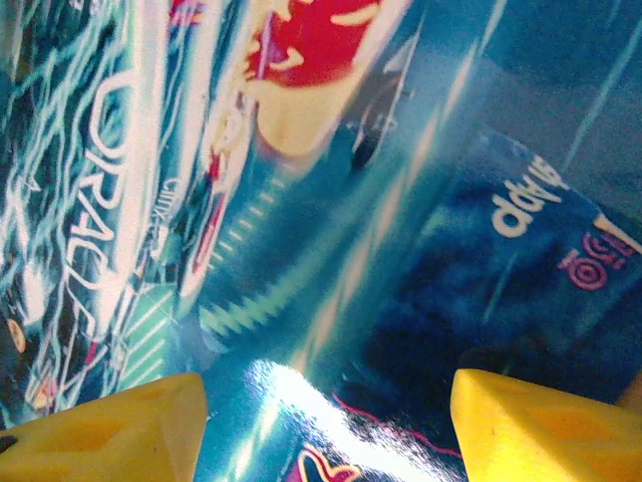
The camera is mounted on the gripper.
> what depth is the spot at x=210, y=198 at
Answer in millimeters. Leave out the unit.
125
> How far is the spot at x=205, y=227 away from the spot at x=282, y=252, in millimeters? Leave out the unit.
29
> I'm trying to figure out if the spot at x=495, y=158 or the spot at x=222, y=85 is closer to the camera. Which?
spot at x=495, y=158
